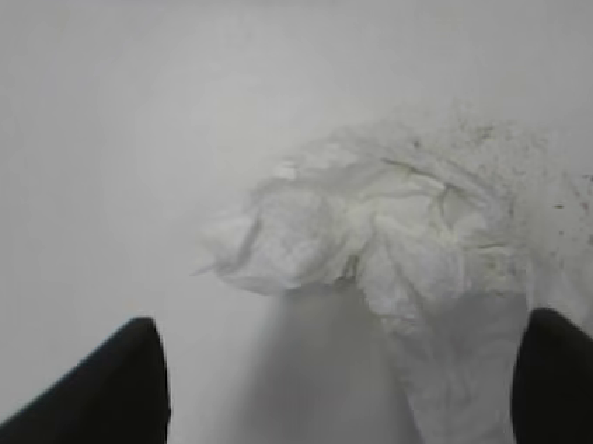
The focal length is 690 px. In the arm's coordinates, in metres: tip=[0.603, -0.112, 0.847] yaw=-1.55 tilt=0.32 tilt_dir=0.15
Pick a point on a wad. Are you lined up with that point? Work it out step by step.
Wad: at (389, 227)
Where the gripper would land: (348, 291)
Gap right in the image: about 0.010 m
Gap up in the image: about 0.020 m
Image right, in the arm's axes = (cos(yaw), sin(yaw)) = (cos(-1.55), sin(-1.55)) = (0.021, -1.000)
Image up, in the arm's axes = (-sin(yaw), cos(yaw)) = (1.000, 0.021)
Move = gap right * image right + gap up * image up = 0.010 * (0.021, -1.000) + 0.020 * (1.000, 0.021) = (0.020, -0.010) m
Target = tip + move = (0.603, -0.112) + (0.020, -0.010) = (0.623, -0.122) m
Distance to move = sqrt(0.020^2 + (-0.010)^2) = 0.022 m
Lined up (within 0.02 m)? 0.022 >= 0.02, so no
